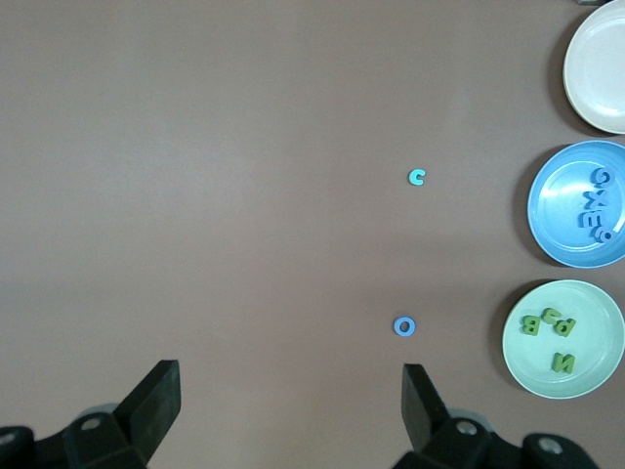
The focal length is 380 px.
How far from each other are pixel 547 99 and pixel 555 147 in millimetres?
76

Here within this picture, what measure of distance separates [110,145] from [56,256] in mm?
202

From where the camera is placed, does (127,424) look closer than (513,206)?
Yes

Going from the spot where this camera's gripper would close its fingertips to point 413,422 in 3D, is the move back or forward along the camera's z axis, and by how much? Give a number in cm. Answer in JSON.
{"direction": "back", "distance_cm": 3.2}

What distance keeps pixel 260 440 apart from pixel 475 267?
464mm

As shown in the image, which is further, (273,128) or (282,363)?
(282,363)

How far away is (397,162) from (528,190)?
217 mm

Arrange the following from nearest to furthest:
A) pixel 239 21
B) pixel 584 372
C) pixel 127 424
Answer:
pixel 127 424, pixel 239 21, pixel 584 372

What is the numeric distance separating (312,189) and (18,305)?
20.39 inches

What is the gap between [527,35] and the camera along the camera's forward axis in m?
0.580

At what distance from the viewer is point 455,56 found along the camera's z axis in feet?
1.911

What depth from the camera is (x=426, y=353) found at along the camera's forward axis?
62.9 cm

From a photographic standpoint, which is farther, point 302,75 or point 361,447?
point 361,447

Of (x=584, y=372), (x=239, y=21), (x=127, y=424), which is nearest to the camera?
(x=127, y=424)

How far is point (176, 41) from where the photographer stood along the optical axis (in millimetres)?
577

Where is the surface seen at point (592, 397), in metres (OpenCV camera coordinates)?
(0.471, 0.270, 0.639)

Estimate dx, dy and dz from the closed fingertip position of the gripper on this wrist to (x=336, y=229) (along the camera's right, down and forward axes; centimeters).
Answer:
(4.4, -7.8, 44.3)

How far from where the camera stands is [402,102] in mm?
589

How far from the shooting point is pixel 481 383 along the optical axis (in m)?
0.635

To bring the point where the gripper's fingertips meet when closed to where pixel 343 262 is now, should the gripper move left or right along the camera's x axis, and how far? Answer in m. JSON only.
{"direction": "right", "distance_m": 0.055}

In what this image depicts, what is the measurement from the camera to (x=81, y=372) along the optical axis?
2.059ft

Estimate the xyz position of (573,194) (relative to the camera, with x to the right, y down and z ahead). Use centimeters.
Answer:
(41.3, -7.0, 60.0)

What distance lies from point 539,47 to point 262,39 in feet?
1.409

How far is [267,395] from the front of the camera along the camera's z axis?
635 mm

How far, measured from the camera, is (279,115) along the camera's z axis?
58.9 centimetres

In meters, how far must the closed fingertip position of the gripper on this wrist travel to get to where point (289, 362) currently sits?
0.487

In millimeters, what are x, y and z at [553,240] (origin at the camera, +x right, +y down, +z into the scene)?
(383, 3, 606)
